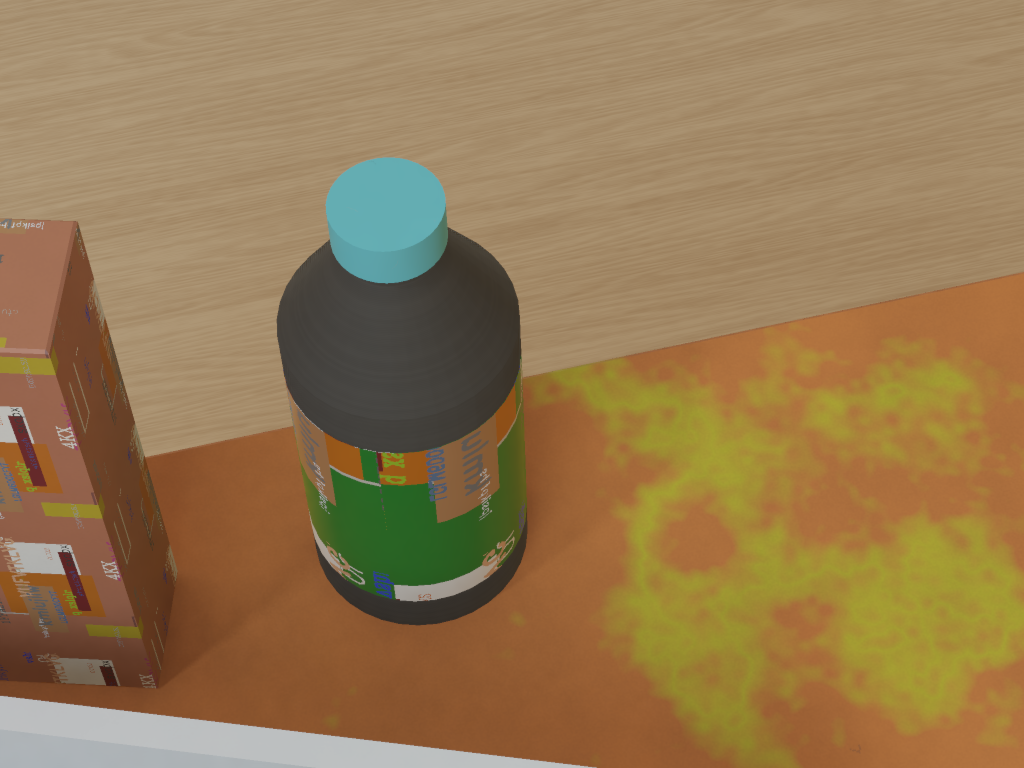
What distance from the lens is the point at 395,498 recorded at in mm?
643

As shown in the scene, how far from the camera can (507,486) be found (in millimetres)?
667

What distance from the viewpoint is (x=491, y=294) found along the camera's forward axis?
0.618 metres

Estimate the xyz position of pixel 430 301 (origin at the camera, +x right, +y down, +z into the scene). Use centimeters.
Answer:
(-2.1, -2.1, 60.0)

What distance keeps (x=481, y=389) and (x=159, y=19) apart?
114.7cm

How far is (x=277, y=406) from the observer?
1513 mm

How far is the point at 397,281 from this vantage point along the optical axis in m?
0.591

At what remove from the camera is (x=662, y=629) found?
0.701 m

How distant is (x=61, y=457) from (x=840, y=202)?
42.12 inches

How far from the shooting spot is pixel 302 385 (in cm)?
61.8

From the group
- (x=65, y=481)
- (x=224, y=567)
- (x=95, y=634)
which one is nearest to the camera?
(x=65, y=481)

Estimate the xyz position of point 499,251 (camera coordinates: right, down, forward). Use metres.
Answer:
(-0.008, -0.089, 1.579)

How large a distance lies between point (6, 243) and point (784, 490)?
0.268m

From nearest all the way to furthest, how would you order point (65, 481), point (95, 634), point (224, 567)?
point (65, 481)
point (95, 634)
point (224, 567)

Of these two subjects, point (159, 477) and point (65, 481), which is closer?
point (65, 481)

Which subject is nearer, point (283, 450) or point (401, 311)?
point (401, 311)

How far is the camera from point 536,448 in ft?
2.420

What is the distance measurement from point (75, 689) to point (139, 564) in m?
0.058

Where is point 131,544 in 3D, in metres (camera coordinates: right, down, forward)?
(-0.105, 0.044, 0.648)

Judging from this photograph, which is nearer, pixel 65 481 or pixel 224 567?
pixel 65 481

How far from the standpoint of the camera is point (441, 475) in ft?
2.088

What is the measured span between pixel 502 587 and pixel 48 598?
13.7 cm

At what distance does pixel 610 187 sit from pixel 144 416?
353 mm
